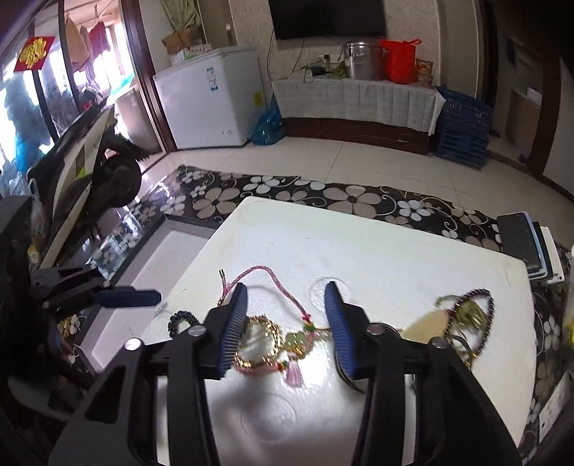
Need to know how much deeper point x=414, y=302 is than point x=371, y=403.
Around 9.3 cm
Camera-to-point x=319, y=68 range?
Around 133.4 cm
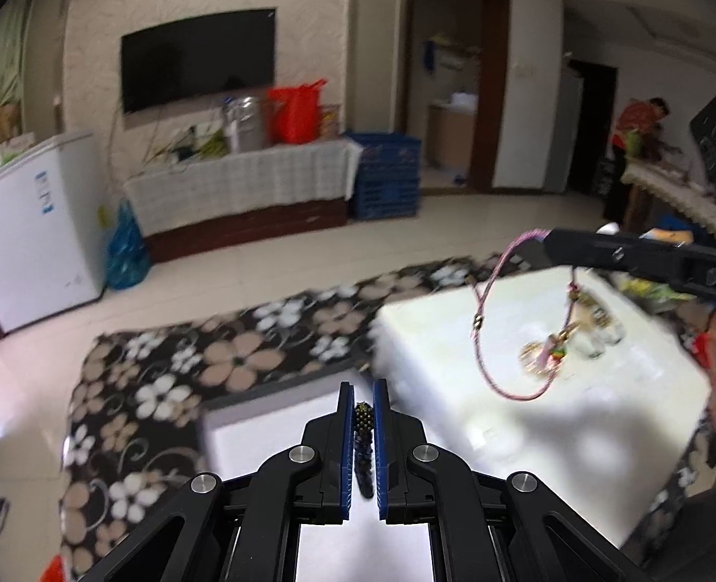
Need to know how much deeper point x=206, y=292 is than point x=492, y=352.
Around 99.5 cm
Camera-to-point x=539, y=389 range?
Around 21.8 cm
